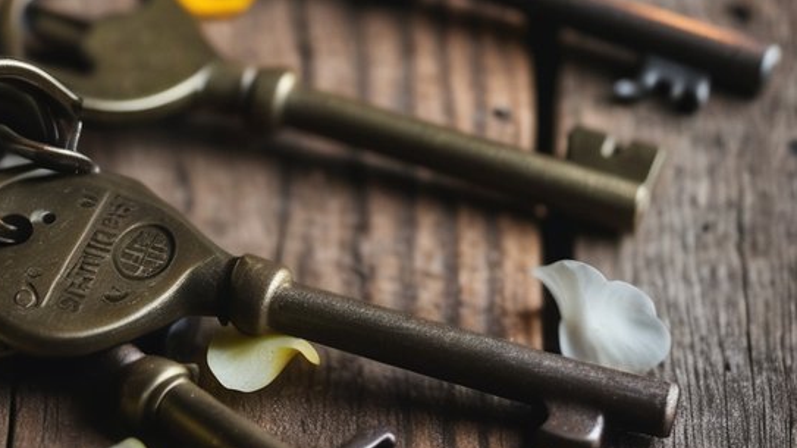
Question: What is the direct line distance between the brass key located at (273, 96) and the vintage skeleton key located at (173, 269)? Give it in millimeters.
Answer: About 34 mm.

Question: In this picture, how far from the camera is the brass key located at (273, 96)? Give it in millimeters.
Answer: The depth is 343 mm.

Question: In the actual world, the metal key ring located at (9, 137) is how far from the spot at pixel (640, 30)? Give it in millimeters.
Answer: Around 81 mm.

Question: Is it the case that the vintage skeleton key located at (173, 269) is closer to the camera than the spot at pixel (278, 33)? Reply YES or NO.
Answer: YES.

